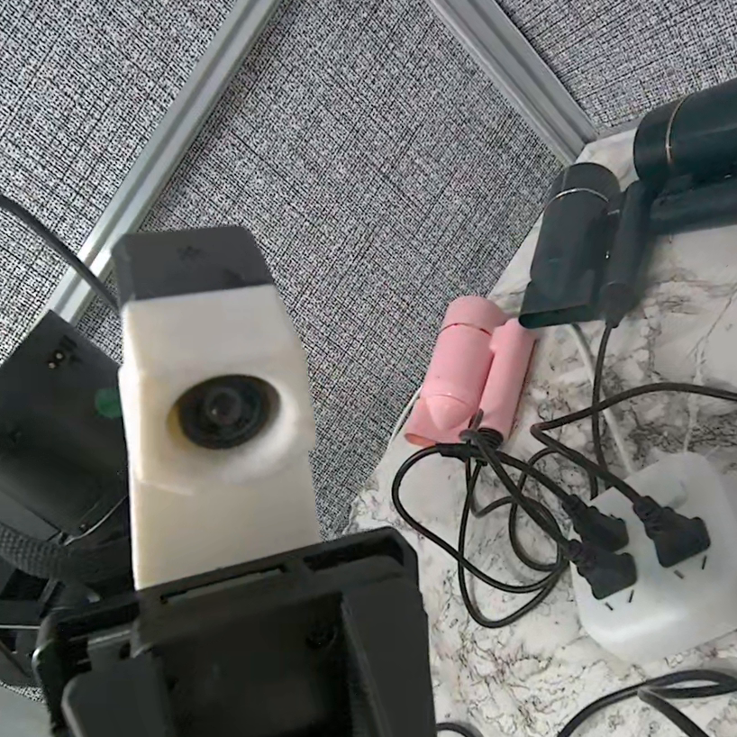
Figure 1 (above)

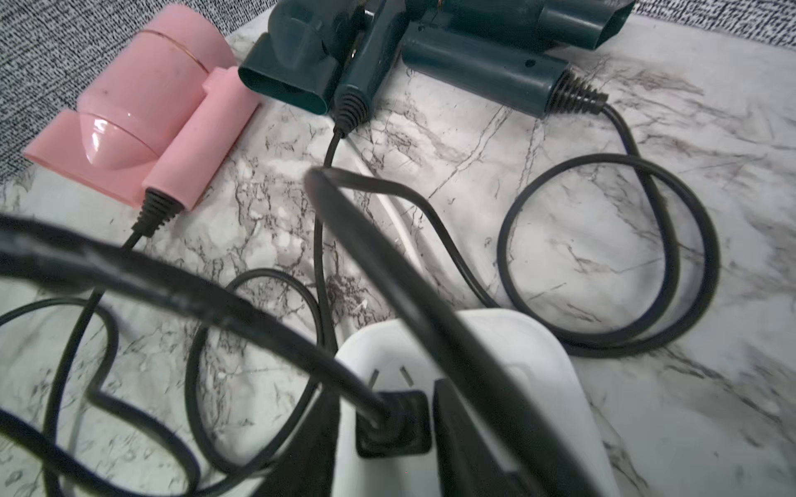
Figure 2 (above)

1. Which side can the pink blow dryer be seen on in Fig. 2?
left
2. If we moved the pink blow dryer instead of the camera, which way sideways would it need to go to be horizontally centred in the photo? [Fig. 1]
left
